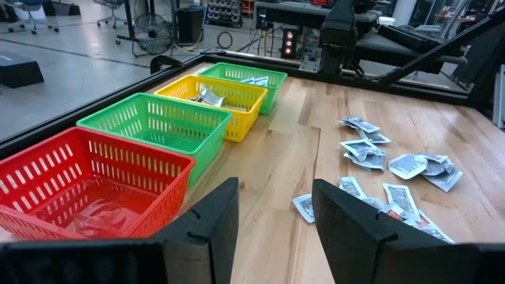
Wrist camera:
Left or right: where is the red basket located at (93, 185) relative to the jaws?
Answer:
left
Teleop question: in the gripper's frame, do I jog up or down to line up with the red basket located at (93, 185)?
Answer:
down
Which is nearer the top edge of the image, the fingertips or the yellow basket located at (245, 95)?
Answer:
the yellow basket located at (245, 95)
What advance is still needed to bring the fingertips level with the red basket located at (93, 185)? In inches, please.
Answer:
6.2 inches
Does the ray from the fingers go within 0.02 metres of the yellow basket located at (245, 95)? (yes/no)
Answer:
no
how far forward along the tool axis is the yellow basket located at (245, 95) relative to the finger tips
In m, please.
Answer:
0.371 metres
